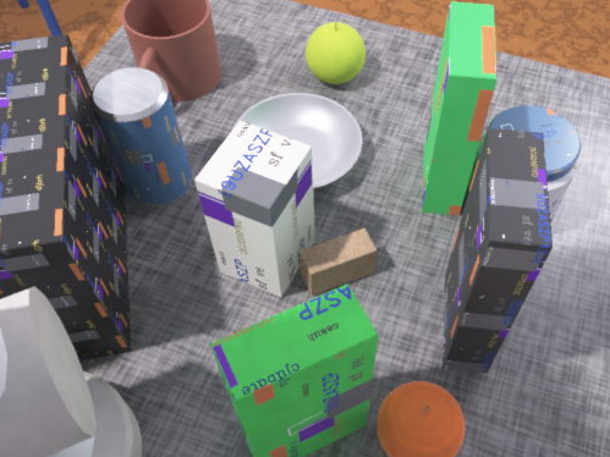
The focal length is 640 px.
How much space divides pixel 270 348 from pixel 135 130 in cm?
27.0

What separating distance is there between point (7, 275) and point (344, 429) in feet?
0.862

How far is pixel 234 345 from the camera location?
0.369 metres

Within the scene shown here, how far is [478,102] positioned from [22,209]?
341mm

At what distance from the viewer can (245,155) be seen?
497mm

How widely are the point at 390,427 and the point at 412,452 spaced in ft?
0.077

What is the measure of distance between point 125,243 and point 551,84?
0.500 m

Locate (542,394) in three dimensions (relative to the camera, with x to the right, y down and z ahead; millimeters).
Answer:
(196, 137, 513)

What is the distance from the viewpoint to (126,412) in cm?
48.4

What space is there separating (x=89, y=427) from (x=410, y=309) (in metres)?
0.288

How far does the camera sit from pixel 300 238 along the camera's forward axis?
0.562 m

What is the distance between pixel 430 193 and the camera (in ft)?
1.967

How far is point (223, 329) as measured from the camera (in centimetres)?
55.8

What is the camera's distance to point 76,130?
1.645ft

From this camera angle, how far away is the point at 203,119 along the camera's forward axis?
70.8 centimetres

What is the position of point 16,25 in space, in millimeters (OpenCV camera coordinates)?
(-905, -639, 2085)

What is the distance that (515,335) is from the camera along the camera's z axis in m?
0.544

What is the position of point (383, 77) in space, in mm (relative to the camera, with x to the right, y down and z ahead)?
(91, -174, 740)
